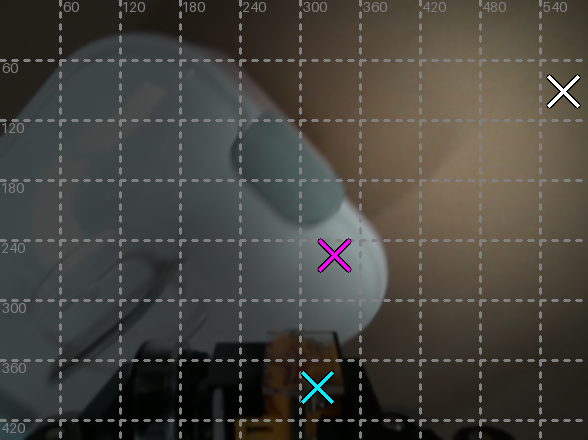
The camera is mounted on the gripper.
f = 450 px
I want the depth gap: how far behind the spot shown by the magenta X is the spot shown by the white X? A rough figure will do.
By about 100 mm.
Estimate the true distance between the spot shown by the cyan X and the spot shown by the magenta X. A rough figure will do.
Just about 138 mm.
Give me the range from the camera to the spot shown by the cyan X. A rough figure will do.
It's 130 mm away.
